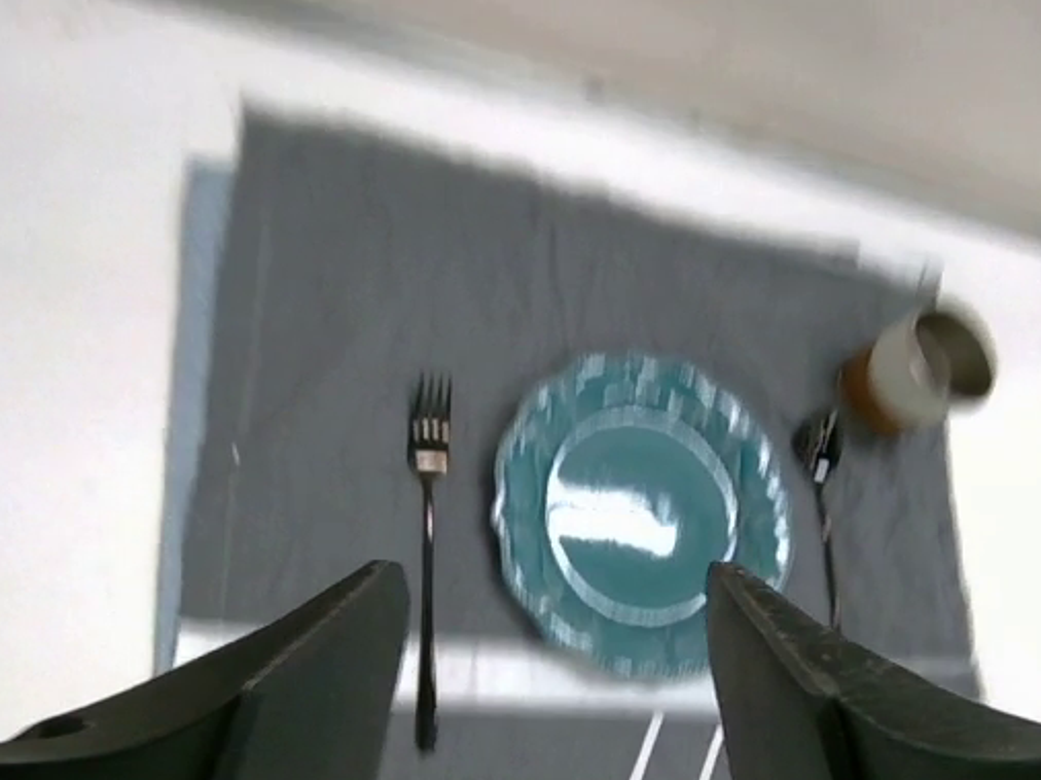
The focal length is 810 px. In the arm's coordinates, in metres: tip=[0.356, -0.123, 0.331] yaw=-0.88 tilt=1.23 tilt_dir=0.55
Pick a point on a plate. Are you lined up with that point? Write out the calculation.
Plate: pixel (642, 509)
Going straight down, the gripper lands at: (347, 691)
Offset right in the image ≈ 0.171 m
Offset up in the image ≈ 0.116 m
Image right, in the arm's axes = (cos(yaw), sin(yaw)) = (cos(-0.88), sin(-0.88)) = (0.637, -0.771)
Image up, in the arm's axes = (-sin(yaw), cos(yaw)) = (0.771, 0.637)
Move = offset right × image right + offset up × image up = 0.171 × (0.637, -0.771) + 0.116 × (0.771, 0.637) = (0.198, -0.058) m
Goal = tip + move = (0.356, -0.123) + (0.198, -0.058) = (0.554, -0.181) m
Length of the move = √(0.198² + (-0.058)²) = 0.206 m
Lined up (within 0.02 m)? 0.206 ≥ 0.02, so no
